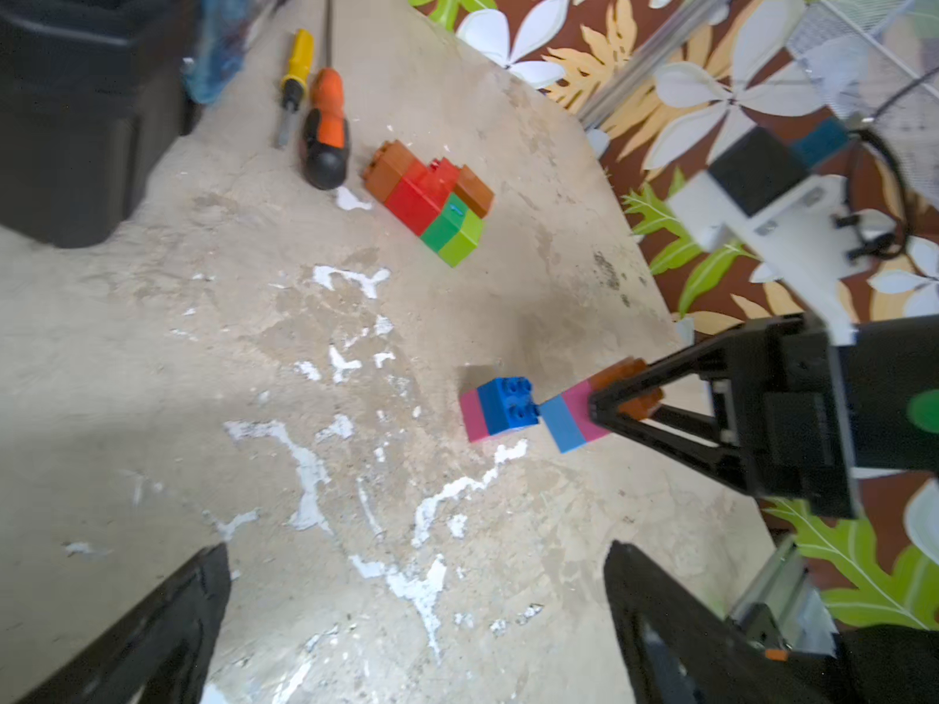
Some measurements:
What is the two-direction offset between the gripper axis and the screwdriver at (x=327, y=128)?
left by 63 millimeters, up by 90 millimeters
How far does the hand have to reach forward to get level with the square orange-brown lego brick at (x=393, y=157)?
259 millimeters
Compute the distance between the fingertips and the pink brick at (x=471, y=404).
181 millimeters
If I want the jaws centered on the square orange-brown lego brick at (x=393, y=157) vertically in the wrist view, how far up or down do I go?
up by 72 millimeters
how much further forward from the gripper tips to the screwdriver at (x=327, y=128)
233 millimeters
